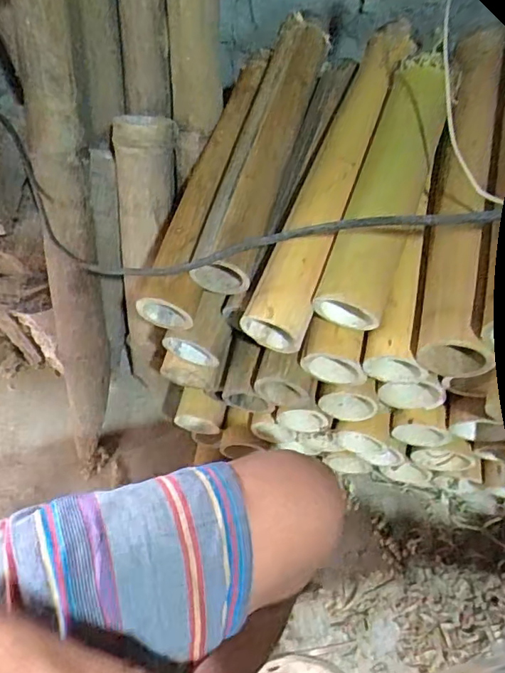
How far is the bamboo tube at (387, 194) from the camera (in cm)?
58.4
